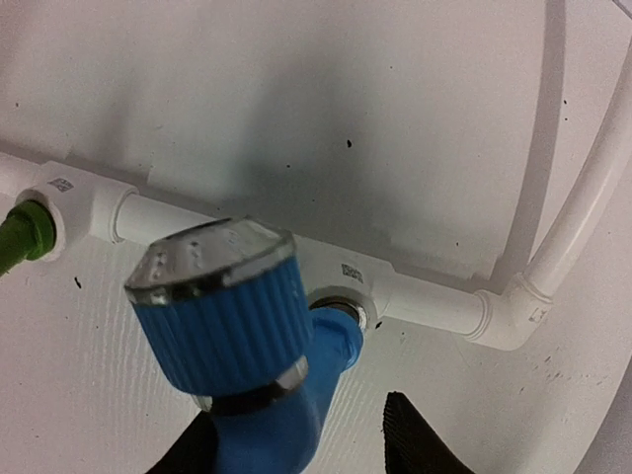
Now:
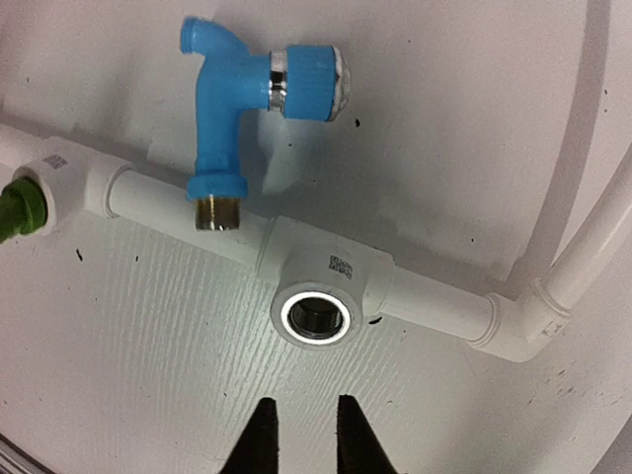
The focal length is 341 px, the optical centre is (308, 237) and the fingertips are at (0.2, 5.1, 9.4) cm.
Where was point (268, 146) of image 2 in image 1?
[269, 168]
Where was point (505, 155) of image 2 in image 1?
[480, 167]
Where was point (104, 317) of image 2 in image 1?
[106, 345]
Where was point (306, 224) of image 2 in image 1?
[313, 238]
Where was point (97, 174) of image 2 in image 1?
[103, 197]
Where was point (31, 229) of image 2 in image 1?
[39, 254]
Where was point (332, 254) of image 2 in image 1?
[342, 262]
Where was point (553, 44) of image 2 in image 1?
[517, 61]
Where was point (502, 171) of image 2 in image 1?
[478, 181]
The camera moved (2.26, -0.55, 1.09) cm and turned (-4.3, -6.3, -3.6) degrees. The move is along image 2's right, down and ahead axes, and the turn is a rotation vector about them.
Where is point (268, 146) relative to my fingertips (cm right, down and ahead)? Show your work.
In image 1: (269, 168)
Lens distortion: small
With the camera's turn undone = (269, 168) rotated by (4.3, 6.3, 3.6) degrees = (312, 140)
Parallax in x = 312 - 268 = 44 px
Pixels from centre = 312 - 308 = 4 px
Depth = (focal length * move right - pixels from centre * move ahead) / parallax = (341 * 2.26 - 4 * 1.09) / 44 = (770.66 - 4.36) / 44 = 766.3 / 44 = 17.4 cm
Right of the camera ~ -2.1 cm
Down from the camera ~ -4.8 cm
From the fingertips = (right, down, depth) - fingertips = (-2.1, -4.8, 17.4) - (0.2, 5.1, 9.4) = (-2.3, -9.9, 8.0) cm
If I closed now, would that point be between the fingertips? no
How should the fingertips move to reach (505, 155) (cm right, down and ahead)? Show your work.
In image 1: (480, 167)
Lens distortion: too large to triangulate
Estimated depth ~ 17.6 cm
Right of the camera ~ 11.7 cm
Down from the camera ~ -4.9 cm
From the fingertips = (right, down, depth) - fingertips = (11.7, -4.9, 17.6) - (0.2, 5.1, 9.4) = (11.5, -10.0, 8.2) cm
If I closed now, would that point be between the fingertips? no
